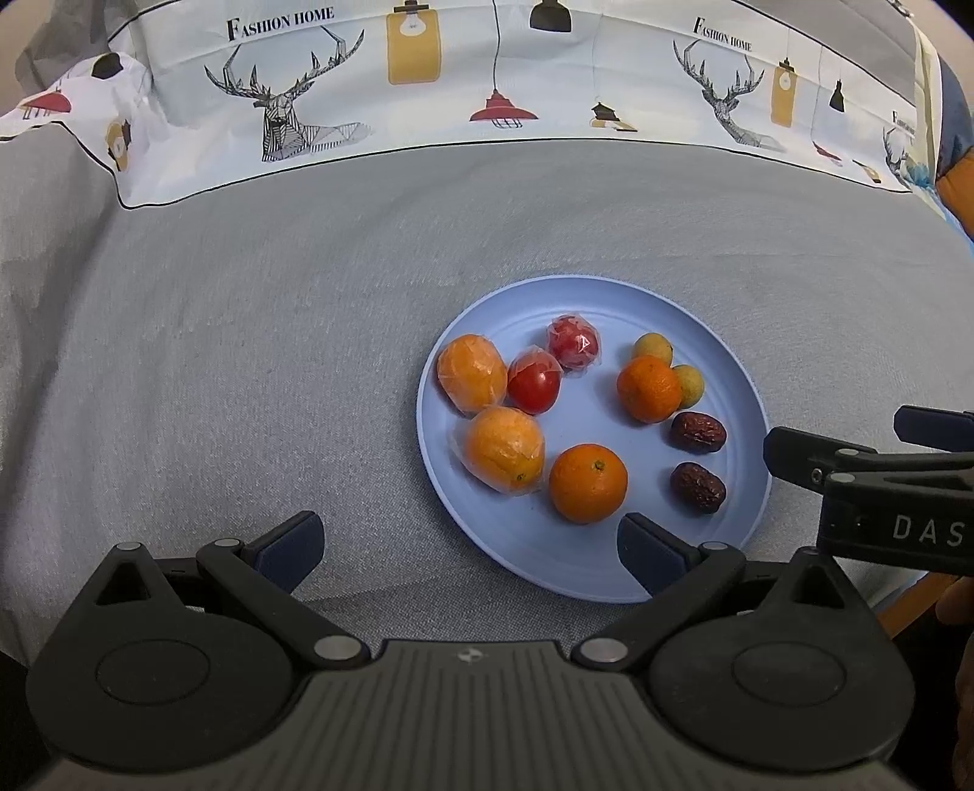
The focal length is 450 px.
The straight-line distance between the light blue plate at x=566, y=558 and the small orange at x=590, y=479 is four centimetres.
The distance from the camera to the light blue plate at x=566, y=558 is twenty centimetres.
To grasp the small orange at x=590, y=479, the gripper must open about four centimetres.
The photo places the small orange at x=590, y=479 at a depth of twenty centimetres.
